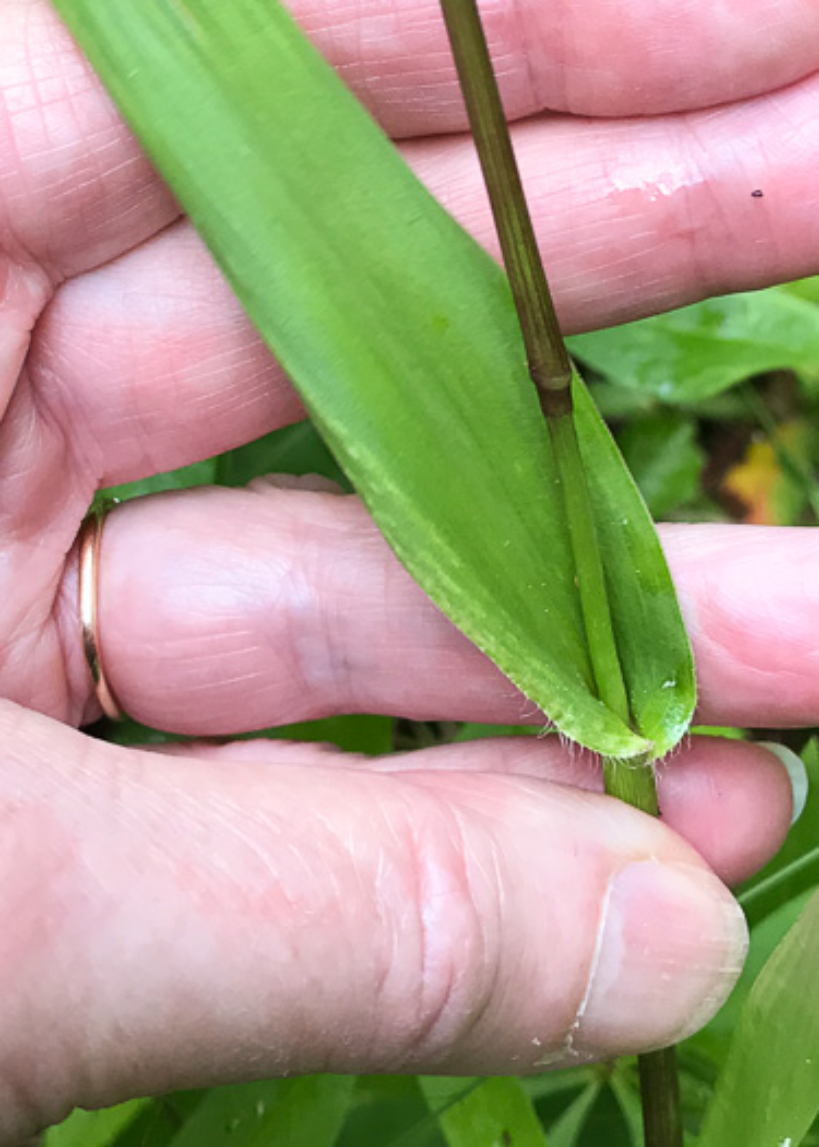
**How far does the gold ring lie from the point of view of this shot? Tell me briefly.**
16.8 centimetres or so.

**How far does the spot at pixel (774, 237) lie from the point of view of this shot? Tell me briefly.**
15.9 centimetres or so.

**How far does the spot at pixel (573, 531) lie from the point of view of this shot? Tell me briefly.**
13.9 centimetres or so.

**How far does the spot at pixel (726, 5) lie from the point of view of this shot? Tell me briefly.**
15.3 centimetres or so.

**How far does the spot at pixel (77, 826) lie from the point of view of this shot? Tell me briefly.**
12.3 centimetres or so.

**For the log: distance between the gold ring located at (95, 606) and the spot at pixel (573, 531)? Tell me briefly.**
About 5.3 centimetres.

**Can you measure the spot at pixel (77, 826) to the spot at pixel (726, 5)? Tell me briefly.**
approx 9.1 centimetres

